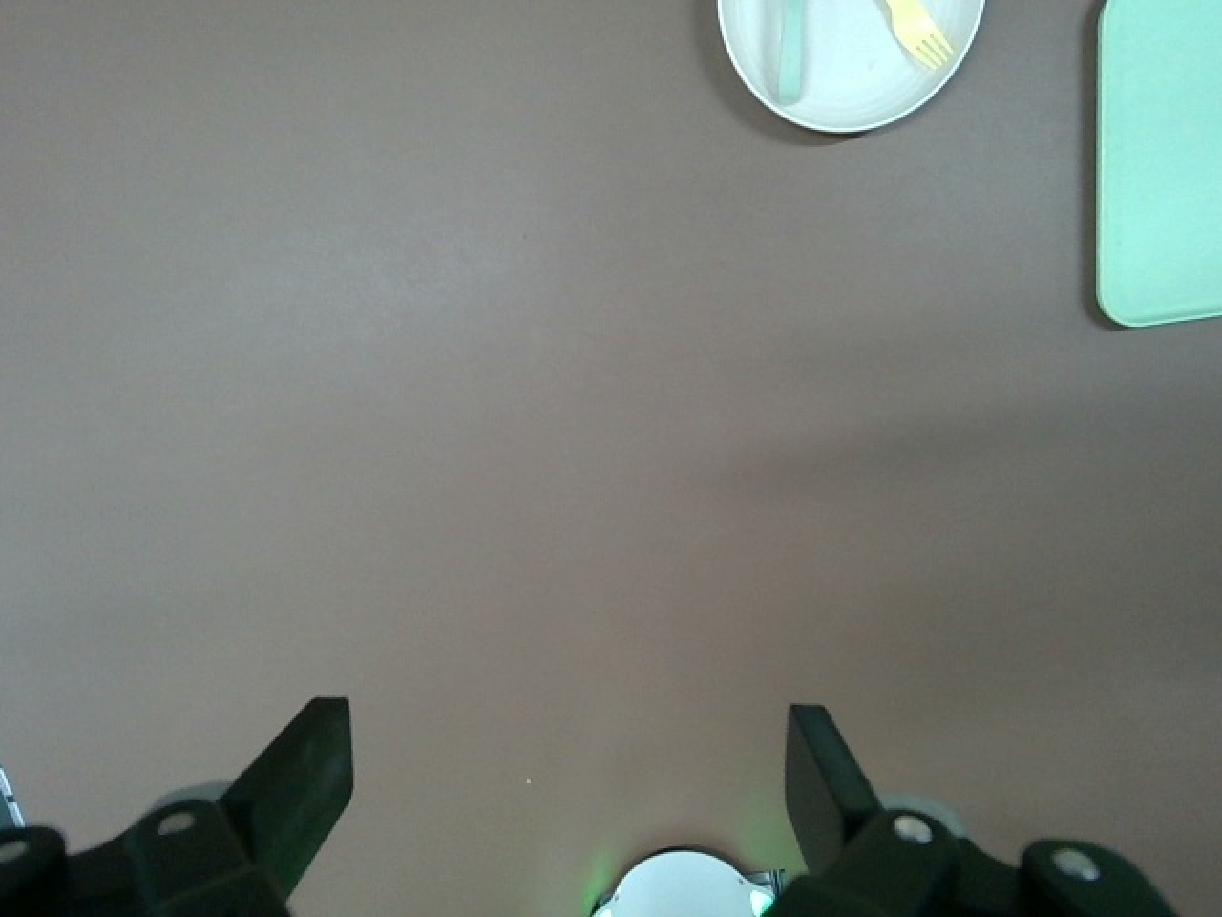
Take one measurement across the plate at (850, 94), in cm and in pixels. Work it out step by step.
True span: about 17.3 cm
Edges: (734, 67), (957, 67)
Span in the image = 957 - 734 = 223 px
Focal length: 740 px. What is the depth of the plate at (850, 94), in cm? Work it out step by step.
Distance = focal length * true span / span in the image = 740 * 17.3 / 223 = 57.4 cm
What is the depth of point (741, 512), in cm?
66.1
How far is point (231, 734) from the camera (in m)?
0.723
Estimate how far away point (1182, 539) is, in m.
0.656
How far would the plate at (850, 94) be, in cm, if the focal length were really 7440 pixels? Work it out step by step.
Distance = focal length * true span / span in the image = 7440 * 17.3 / 223 = 577.2 cm
